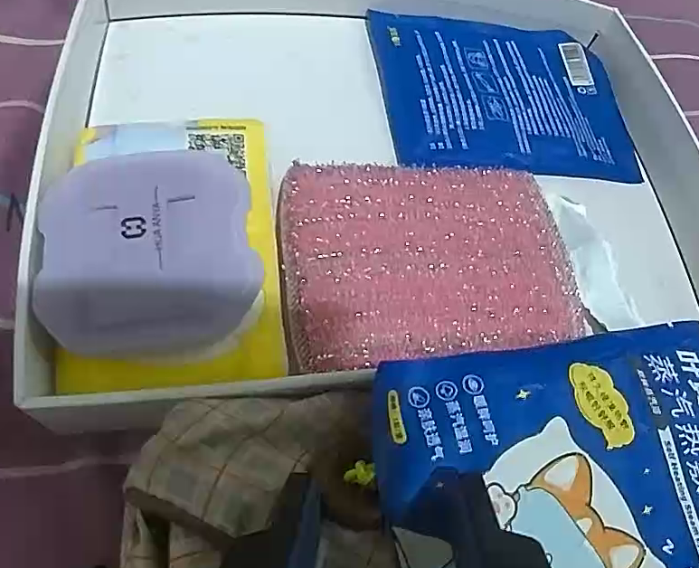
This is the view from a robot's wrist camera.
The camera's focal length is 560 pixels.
**Question:** The point at x=214, y=219 closer than the point at x=118, y=114?
**Answer:** Yes

**Question:** From the camera, how far is the point at x=198, y=194 (inches)? Roughly is fine.
**Answer:** 6 inches

**Question:** Quick one: the point at x=187, y=48 or the point at x=125, y=358, which is farther out from the camera?
**Answer:** The point at x=187, y=48

**Question:** For the log: distance between the point at x=187, y=48 and the point at x=198, y=194 (inches)? Roughly is fine.
**Answer:** 4 inches

**Question:** How far away from the viewer does the point at x=322, y=387 sit (inches)? Roughly is fine.
**Answer:** 5 inches

**Question:** From this vantage point, how far off is the point at x=146, y=234 (inches)? Roughly is fine.
**Answer:** 6 inches

